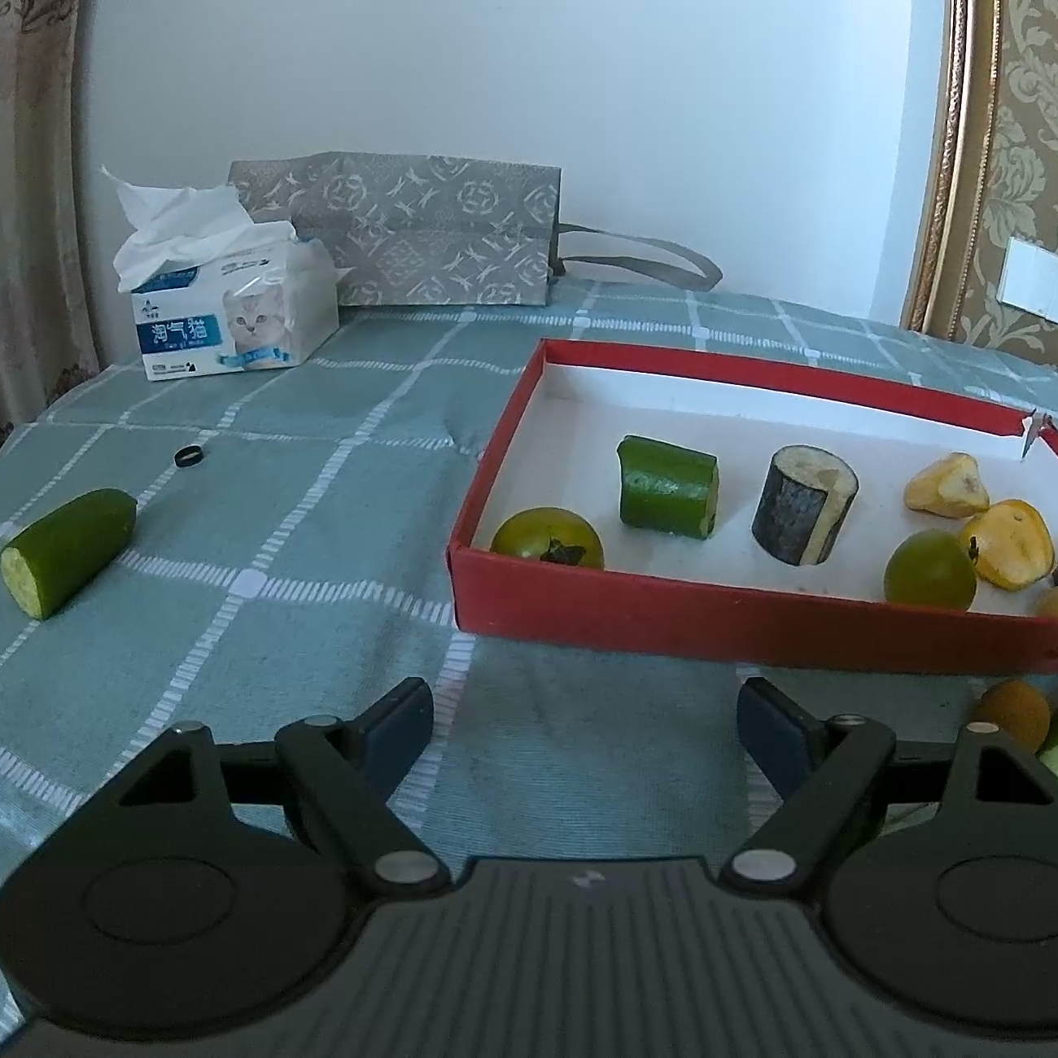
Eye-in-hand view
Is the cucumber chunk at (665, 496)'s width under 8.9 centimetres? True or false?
true
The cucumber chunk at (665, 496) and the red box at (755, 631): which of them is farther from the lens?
the cucumber chunk
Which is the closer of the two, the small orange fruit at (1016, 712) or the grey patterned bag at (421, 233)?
the small orange fruit
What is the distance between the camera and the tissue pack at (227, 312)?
approximately 32.9 centimetres
